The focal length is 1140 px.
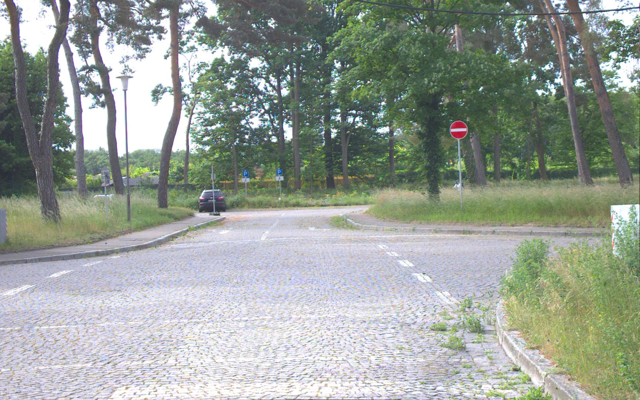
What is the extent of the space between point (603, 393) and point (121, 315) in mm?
7515

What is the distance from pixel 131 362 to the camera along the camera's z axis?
32.1 feet

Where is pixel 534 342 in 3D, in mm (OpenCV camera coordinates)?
(1847, 1236, 9723)

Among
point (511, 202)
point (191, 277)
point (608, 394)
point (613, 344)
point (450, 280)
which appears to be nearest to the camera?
point (608, 394)

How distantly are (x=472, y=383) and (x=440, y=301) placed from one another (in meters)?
5.49

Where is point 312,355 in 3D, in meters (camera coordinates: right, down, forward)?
(-0.04, 1.41, 10.13)

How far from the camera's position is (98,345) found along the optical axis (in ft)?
36.2

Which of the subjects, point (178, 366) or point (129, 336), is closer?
point (178, 366)

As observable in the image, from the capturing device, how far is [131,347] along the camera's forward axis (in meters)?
10.8

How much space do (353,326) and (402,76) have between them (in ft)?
109

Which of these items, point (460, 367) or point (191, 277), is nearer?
point (460, 367)

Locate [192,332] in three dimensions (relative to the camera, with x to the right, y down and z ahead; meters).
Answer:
(-1.31, 1.41, 11.89)

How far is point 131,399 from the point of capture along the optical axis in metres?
8.08

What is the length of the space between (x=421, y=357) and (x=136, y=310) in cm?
513

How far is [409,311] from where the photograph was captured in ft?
43.0

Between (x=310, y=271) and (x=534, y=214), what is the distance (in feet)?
53.4

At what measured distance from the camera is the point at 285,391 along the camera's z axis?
8.36 meters

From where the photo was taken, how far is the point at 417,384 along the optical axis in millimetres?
8594

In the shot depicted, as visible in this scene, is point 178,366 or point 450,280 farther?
point 450,280

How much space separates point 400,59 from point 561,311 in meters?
31.9

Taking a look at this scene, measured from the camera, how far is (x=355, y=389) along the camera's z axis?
844cm

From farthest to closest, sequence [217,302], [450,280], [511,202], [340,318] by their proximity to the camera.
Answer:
[511,202]
[450,280]
[217,302]
[340,318]

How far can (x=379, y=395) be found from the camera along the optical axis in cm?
819
